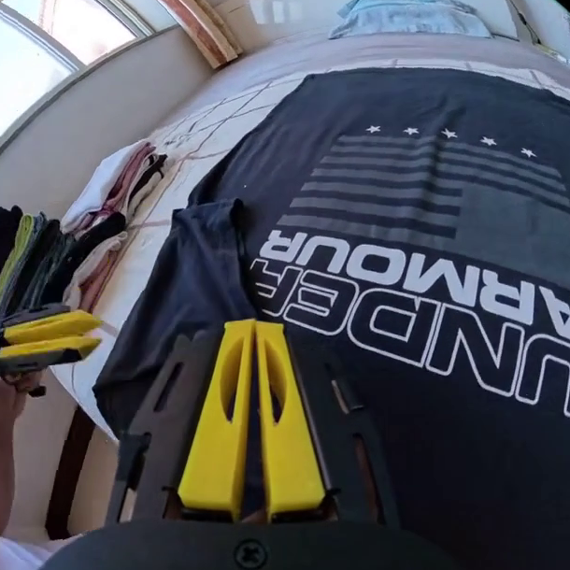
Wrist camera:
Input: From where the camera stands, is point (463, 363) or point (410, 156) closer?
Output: Point (463, 363).
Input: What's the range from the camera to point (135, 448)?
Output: 55 millimetres.
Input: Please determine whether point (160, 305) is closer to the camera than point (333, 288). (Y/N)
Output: N.
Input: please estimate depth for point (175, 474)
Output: 50 millimetres.
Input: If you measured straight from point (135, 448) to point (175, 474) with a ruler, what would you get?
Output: 15 millimetres.
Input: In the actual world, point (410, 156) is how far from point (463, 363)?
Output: 230 millimetres.
